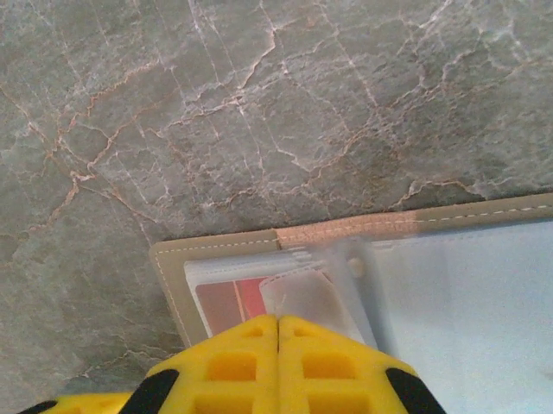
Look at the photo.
Q1. Where along the depth axis is the spot at 511,393, counting from the camera? I need it in centimetres. No need to be exact. Number only.
A1. 10

Q2. Find the distance between the spot at 173,307 and the spot at 413,79. I need it in centimetres. No need to be exact. Number only.
A2. 13

Q3. The spot at 173,307 — depth? I need it in centimetres. No need to be exact. Number only.
A3. 15

